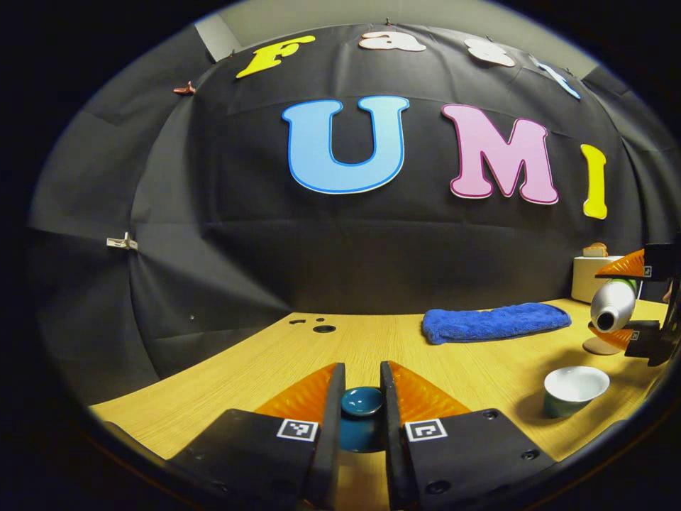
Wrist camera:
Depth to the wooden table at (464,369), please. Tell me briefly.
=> Estimated at 10.6 inches.
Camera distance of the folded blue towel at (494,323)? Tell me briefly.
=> Estimated at 15.1 inches.
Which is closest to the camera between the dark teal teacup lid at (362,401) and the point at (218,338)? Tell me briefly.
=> The dark teal teacup lid at (362,401), I think.
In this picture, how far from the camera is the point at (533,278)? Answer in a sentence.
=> I'd estimate 19.6 inches.
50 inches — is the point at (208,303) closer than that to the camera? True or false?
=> True
